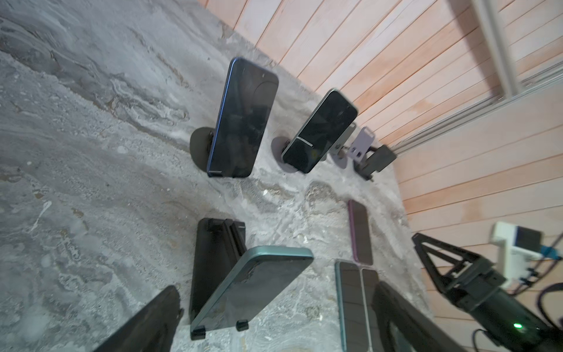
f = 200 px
The along-axis distance from the fingertips to the purple phone at column 356, row 209 works out to 0.348 m.
The side offset from the fingertips to the purple phone at column 356, row 209 works out to 0.202 m to the right.
